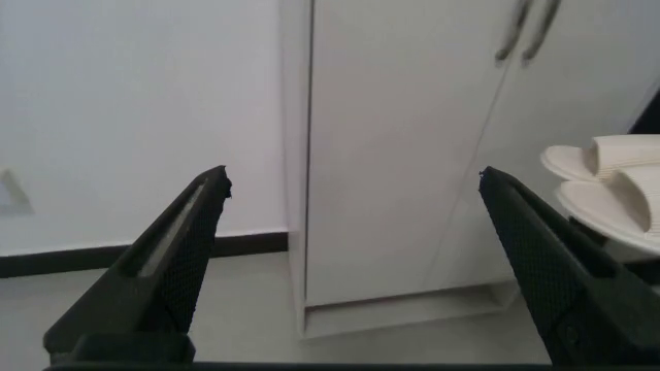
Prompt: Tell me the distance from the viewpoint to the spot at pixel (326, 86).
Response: 297 mm.

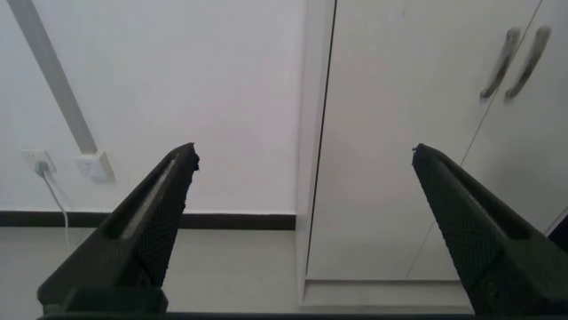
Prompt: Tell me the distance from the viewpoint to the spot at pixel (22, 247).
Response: 711 mm.

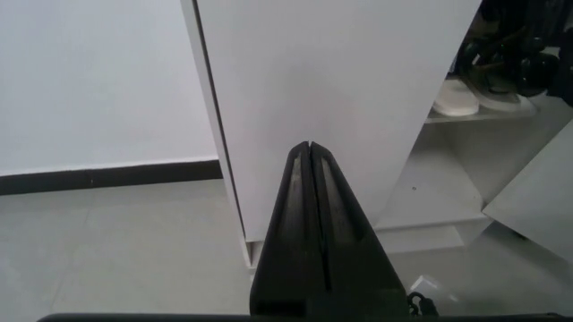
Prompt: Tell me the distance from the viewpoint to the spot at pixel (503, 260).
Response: 530 mm.

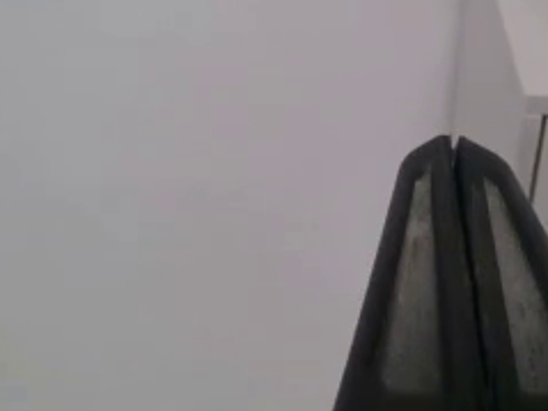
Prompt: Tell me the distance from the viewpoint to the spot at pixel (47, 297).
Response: 659 mm.

